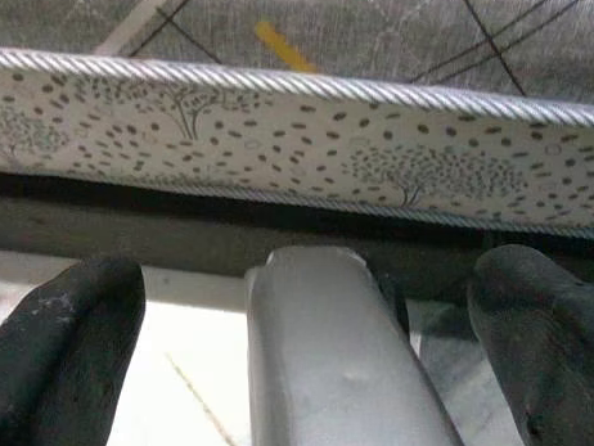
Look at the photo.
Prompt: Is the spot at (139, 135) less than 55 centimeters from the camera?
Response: Yep

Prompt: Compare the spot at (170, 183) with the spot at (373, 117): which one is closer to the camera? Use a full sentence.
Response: Of the spot at (170, 183) and the spot at (373, 117), nearest the camera position is the spot at (373, 117).

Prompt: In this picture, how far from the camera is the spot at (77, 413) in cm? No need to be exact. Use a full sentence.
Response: From where the picture was taken, the spot at (77, 413) is about 7 centimeters away.

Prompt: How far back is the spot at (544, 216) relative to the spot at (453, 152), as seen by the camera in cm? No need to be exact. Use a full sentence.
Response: The range offset of the spot at (544, 216) beyond the spot at (453, 152) is 7 centimeters.

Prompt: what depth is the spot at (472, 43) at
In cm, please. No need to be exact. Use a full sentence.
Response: The depth of the spot at (472, 43) is 24 centimeters.

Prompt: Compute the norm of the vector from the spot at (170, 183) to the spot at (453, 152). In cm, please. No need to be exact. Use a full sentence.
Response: Going straight from the spot at (170, 183) to the spot at (453, 152) covers 20 centimeters.

